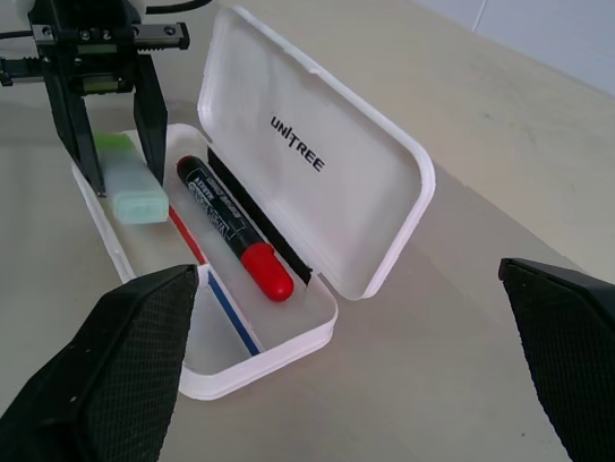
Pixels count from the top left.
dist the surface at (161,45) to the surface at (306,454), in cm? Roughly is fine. 22
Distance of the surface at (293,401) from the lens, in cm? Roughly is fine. 19
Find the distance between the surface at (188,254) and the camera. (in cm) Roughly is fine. 25
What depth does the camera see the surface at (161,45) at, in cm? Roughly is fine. 25
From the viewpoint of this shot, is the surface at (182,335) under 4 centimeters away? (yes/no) no
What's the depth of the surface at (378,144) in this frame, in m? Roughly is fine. 0.19
